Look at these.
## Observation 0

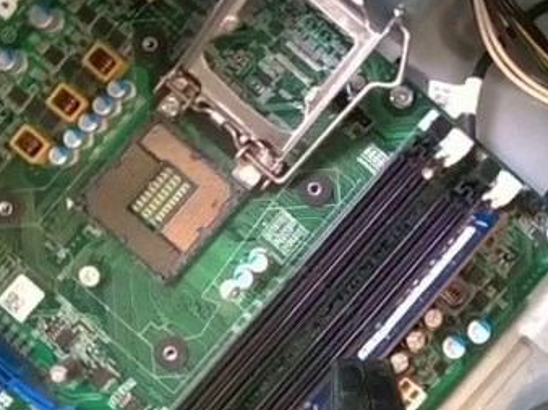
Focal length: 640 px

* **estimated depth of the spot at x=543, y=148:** 22.4cm
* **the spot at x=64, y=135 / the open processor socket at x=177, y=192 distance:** 4.3cm
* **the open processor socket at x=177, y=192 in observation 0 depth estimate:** 22.0cm
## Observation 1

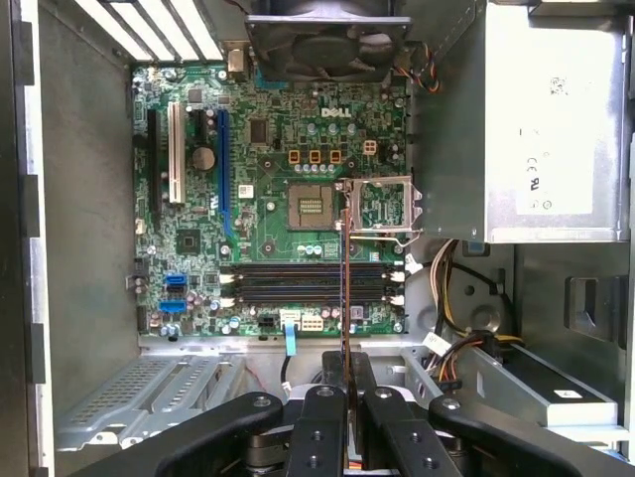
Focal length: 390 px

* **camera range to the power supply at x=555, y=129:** 21.3cm
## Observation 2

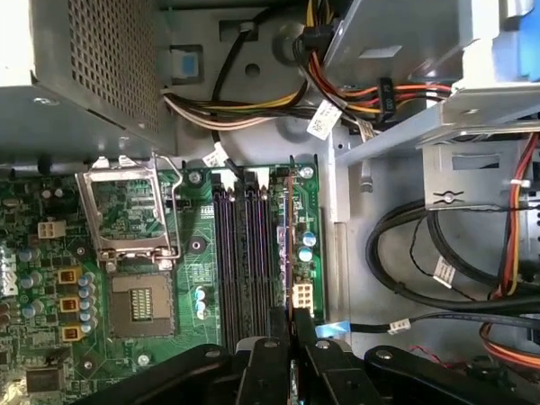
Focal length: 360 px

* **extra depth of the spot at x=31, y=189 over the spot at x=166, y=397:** 13.6cm
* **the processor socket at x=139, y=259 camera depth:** 22.5cm
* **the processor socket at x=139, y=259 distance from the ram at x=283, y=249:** 9.2cm
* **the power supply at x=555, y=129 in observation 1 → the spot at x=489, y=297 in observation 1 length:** 19.9cm
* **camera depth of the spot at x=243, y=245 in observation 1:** 35.4cm
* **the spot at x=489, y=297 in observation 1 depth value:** 37.2cm
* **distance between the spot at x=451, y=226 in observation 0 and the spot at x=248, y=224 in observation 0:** 6.8cm
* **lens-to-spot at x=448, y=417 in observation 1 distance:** 10.1cm
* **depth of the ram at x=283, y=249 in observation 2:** 22.7cm
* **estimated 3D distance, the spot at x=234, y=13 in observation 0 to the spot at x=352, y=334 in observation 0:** 11.1cm
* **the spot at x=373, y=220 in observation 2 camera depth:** 24.7cm
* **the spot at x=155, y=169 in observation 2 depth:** 20.1cm
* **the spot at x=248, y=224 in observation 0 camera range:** 22.0cm
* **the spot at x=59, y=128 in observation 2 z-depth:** 13.4cm
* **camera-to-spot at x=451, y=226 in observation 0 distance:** 21.2cm
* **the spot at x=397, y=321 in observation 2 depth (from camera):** 22.8cm
